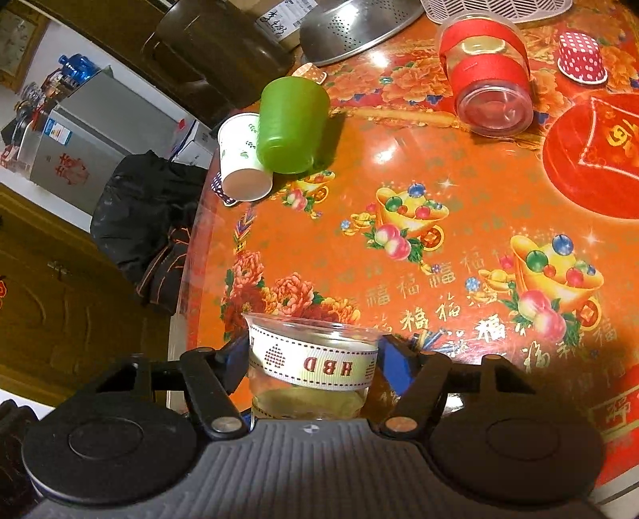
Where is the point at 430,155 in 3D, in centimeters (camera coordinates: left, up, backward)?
(-8.5, 8.2, -19.8)

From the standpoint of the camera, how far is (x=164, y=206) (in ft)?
3.200

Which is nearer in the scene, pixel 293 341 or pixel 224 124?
pixel 293 341

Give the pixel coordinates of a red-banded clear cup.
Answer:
(489, 76)

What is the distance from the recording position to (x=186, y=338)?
0.980 ft

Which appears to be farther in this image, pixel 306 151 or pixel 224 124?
pixel 224 124

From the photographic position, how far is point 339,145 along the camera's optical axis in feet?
0.876

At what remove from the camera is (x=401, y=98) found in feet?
0.795

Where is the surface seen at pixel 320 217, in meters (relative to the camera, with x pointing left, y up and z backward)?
(-0.004, 0.040, -0.243)

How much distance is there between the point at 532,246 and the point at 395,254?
0.088m

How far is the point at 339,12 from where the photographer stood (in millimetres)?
314

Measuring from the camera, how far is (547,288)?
120mm

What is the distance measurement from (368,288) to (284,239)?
102mm

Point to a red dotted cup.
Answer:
[581,58]

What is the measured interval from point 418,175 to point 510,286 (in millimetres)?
104

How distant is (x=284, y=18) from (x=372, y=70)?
342 mm

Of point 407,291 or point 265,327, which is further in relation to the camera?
point 407,291

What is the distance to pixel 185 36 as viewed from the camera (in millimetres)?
357

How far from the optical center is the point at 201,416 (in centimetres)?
5.8
